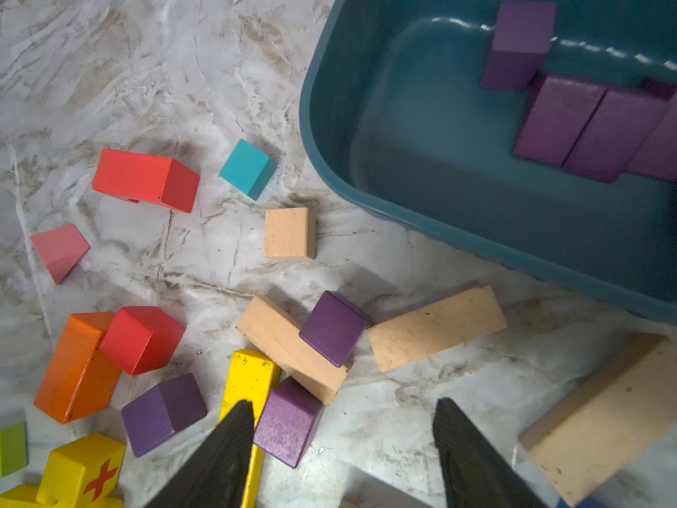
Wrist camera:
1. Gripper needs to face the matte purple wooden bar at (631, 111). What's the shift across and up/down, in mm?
right 147 mm, then up 83 mm
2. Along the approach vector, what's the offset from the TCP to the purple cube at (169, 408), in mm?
approximately 51 mm
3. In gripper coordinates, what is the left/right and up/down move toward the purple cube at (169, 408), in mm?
left 107 mm, then down 67 mm
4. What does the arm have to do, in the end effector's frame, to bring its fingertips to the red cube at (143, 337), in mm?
left 128 mm, then down 36 mm, then forward 74 mm
